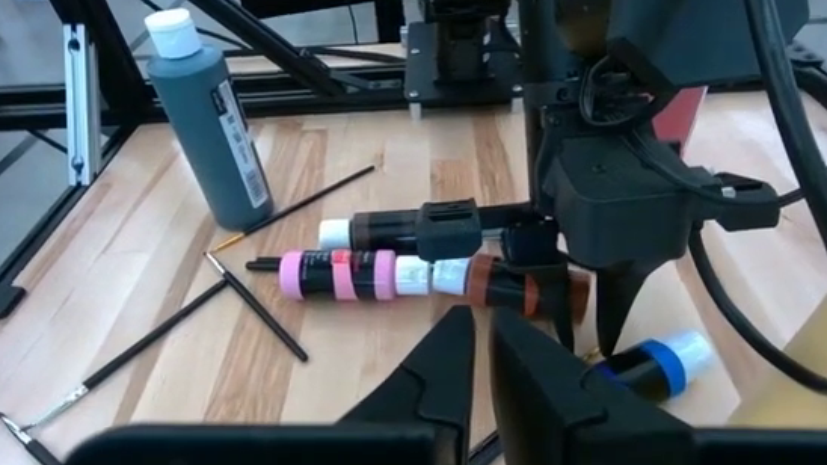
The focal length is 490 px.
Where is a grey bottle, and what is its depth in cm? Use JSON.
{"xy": [187, 71], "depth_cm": 31.1}
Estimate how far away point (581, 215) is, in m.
0.192
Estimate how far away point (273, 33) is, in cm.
47.9
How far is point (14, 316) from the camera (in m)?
0.345
